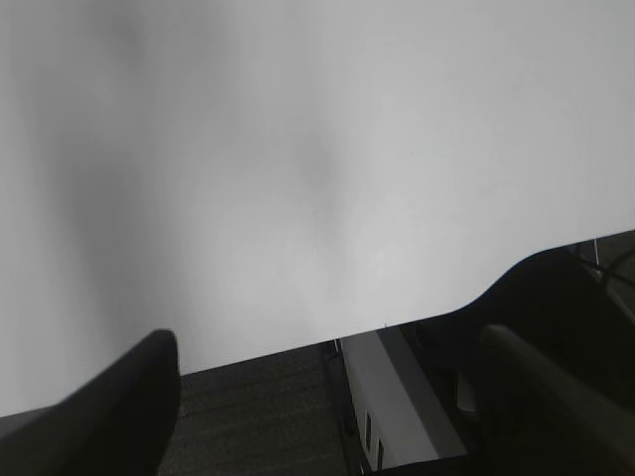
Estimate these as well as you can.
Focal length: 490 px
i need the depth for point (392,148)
About 0.288 m
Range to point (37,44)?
About 0.273 m
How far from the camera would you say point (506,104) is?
About 0.284 m
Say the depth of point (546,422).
About 0.088 m
